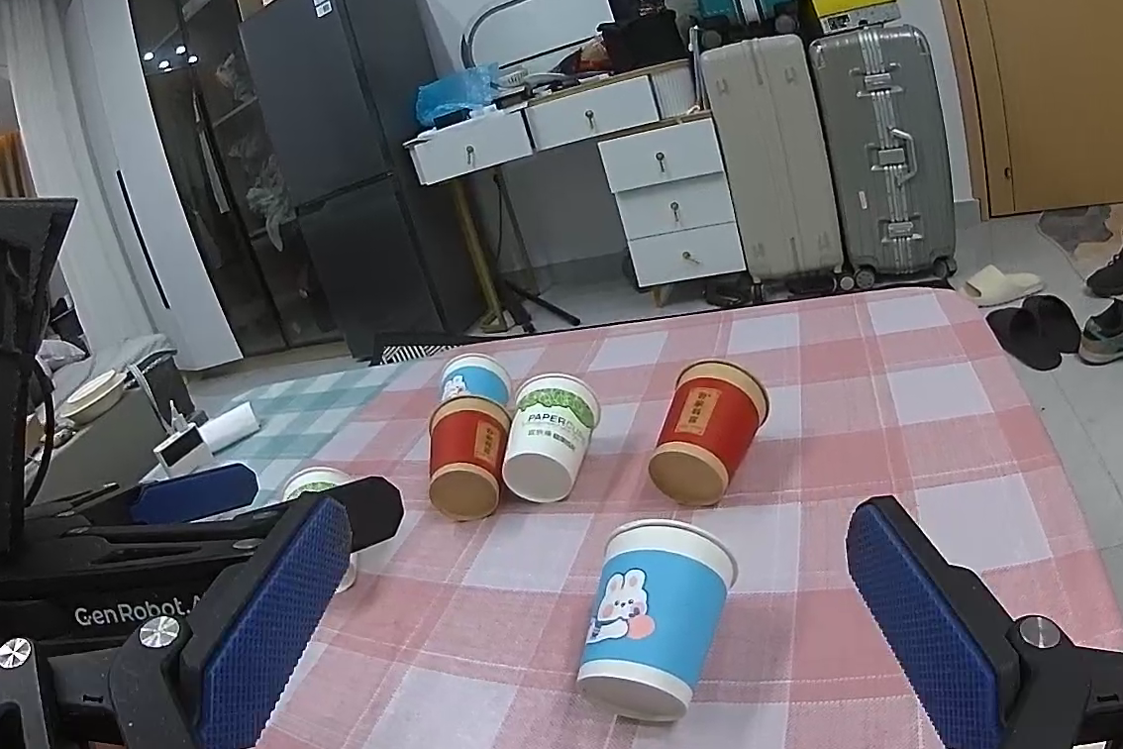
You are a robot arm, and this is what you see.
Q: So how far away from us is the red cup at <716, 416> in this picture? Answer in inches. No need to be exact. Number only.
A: 16
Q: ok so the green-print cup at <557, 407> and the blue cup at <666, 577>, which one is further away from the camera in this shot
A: green-print cup
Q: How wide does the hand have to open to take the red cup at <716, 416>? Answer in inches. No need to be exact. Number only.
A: 2
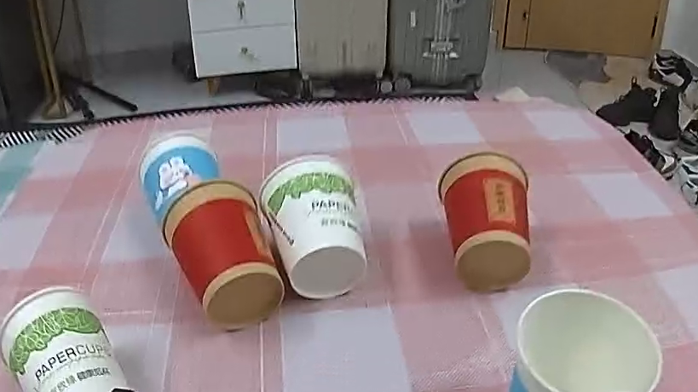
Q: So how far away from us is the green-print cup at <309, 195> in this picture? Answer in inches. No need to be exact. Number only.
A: 14
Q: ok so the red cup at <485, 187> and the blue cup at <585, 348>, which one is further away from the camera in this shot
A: red cup
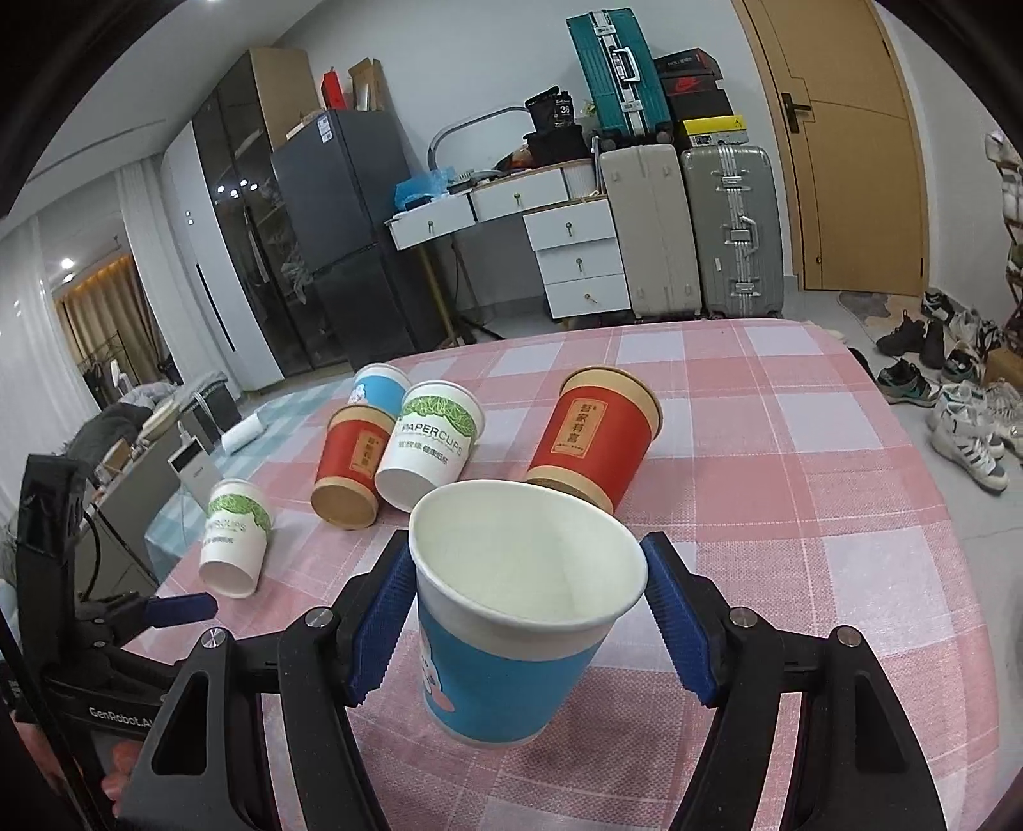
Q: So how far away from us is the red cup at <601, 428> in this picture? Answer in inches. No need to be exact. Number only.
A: 8
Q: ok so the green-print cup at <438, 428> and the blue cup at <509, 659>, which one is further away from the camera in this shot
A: green-print cup
